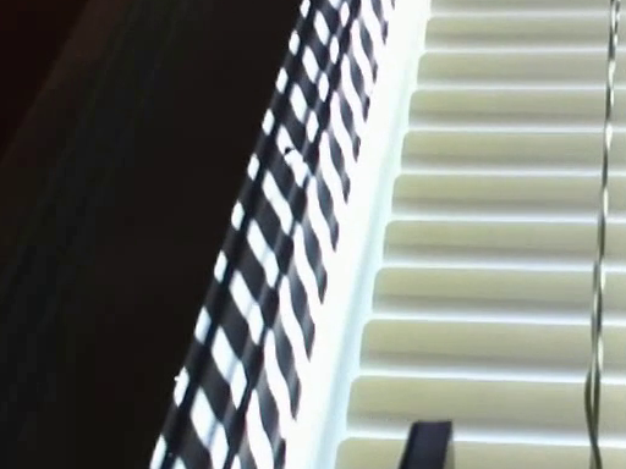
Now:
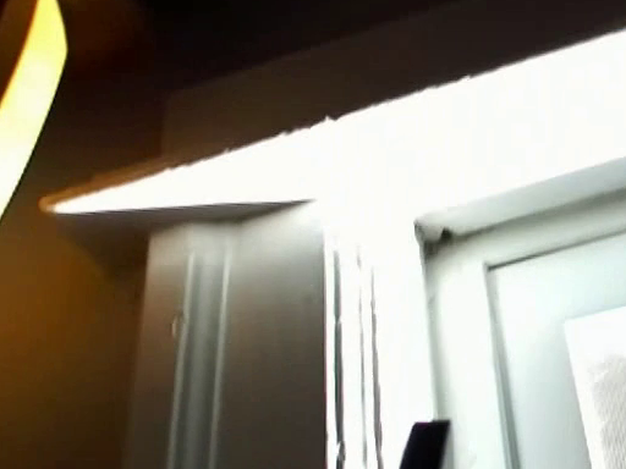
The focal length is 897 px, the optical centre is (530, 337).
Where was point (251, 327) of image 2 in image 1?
out of view
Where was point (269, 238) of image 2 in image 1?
out of view
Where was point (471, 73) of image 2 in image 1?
out of view
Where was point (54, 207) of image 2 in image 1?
out of view
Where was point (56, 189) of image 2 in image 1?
out of view
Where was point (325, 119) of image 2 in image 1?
out of view
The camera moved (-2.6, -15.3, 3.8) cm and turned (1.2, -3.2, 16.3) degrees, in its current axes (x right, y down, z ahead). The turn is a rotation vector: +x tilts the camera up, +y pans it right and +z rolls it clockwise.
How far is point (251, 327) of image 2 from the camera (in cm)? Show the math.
Same point in image 1: out of view, so can't triangulate
Depth: about 36.0 cm
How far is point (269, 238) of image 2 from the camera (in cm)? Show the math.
Same point in image 1: out of view, so can't triangulate
Depth: about 38.4 cm
